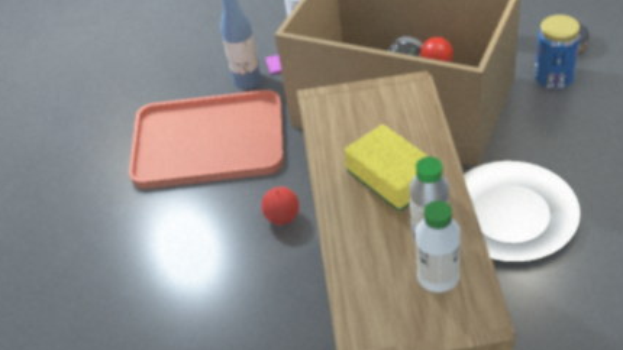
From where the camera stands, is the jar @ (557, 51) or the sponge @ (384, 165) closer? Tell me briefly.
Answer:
Looking at the jar @ (557, 51) and the sponge @ (384, 165), the camera sits closer to the sponge.
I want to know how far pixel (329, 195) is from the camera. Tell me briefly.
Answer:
Pixel (329, 195) appears at a camera distance of 1.07 metres.
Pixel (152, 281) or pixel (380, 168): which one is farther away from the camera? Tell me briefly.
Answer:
Measured from the camera, the farther of pixel (152, 281) and pixel (380, 168) is pixel (152, 281).
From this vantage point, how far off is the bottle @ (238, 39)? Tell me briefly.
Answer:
The bottle @ (238, 39) appears at a camera distance of 1.69 metres.
